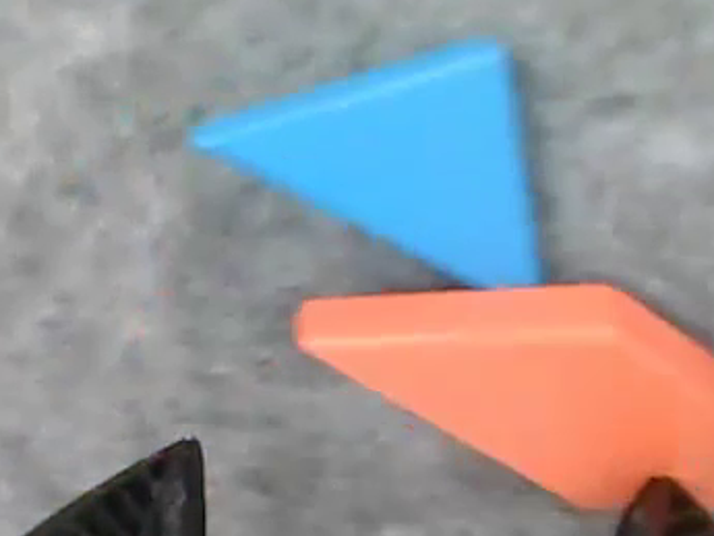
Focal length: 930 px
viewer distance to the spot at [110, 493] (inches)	4.2
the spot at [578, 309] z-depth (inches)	4.2
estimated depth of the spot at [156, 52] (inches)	4.3
